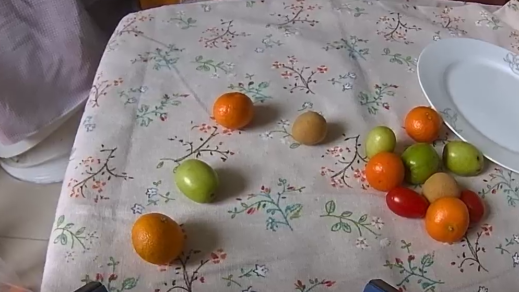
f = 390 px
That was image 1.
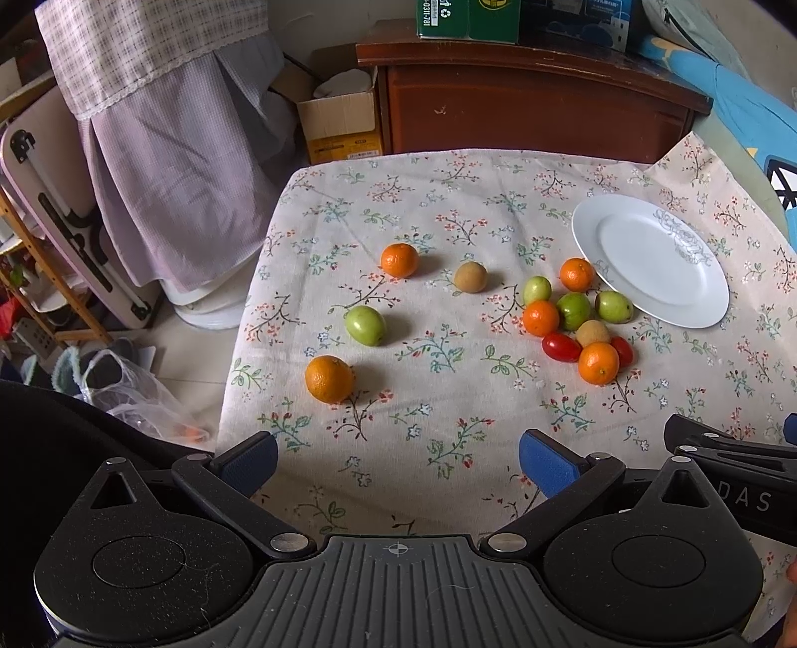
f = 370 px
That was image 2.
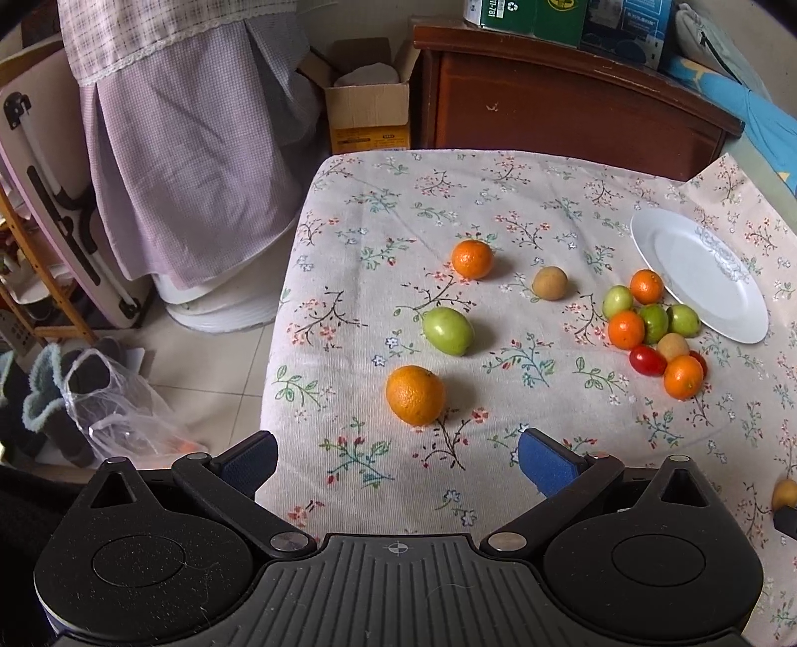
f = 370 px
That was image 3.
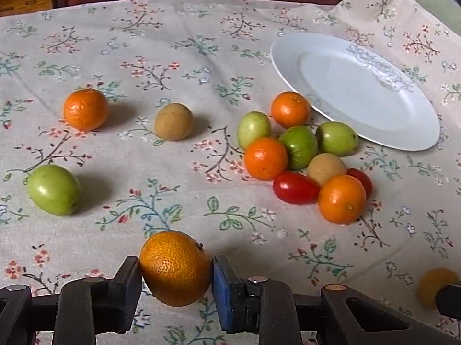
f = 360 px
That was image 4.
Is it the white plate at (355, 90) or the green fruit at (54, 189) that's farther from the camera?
The white plate.

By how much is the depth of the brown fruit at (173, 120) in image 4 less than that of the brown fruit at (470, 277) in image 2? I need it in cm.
5.9 cm.

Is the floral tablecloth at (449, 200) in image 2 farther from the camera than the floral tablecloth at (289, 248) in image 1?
Yes.

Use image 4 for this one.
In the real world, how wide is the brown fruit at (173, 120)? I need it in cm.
About 2.7 cm.

